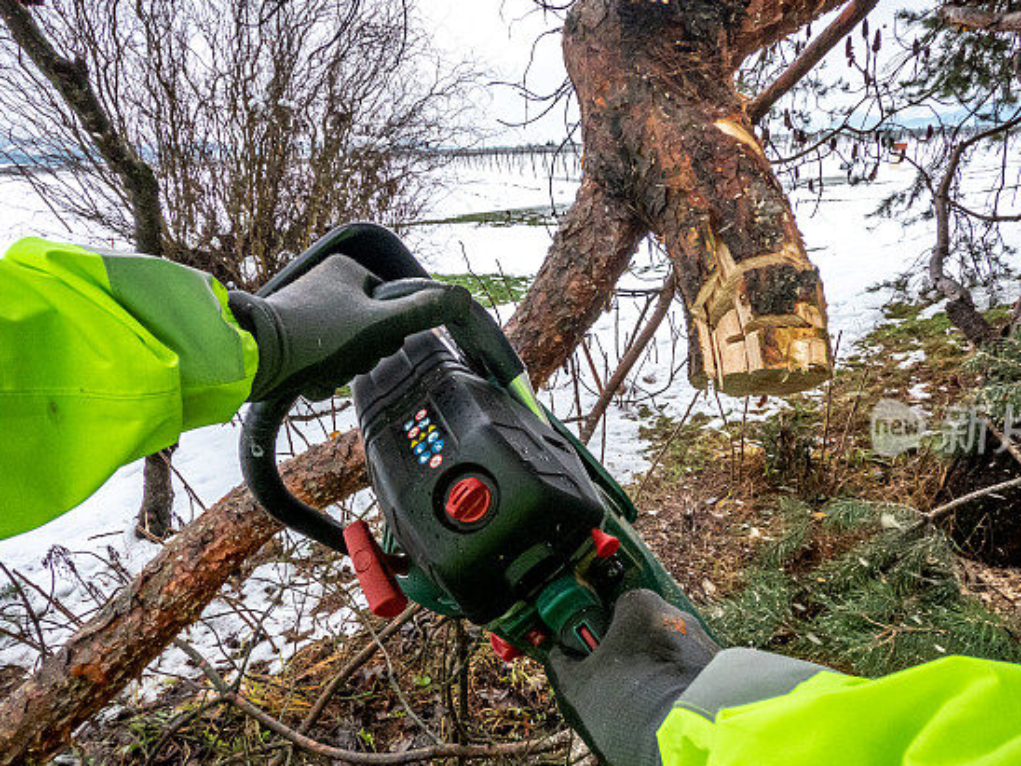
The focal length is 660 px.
- the electric chainsaw at <466, 481> depth: 38.5 cm.
- true distance the spot at pixel <34, 720> to the electric chainsaw at <466, 481>: 44.1 cm.
- camera proximity the spot at pixel <34, 720> vs the black plastic housing: The black plastic housing.
- Euclidean distance the dark work glove at <656, 684> to the black plastic housing at <468, 448>: 16.5 cm.
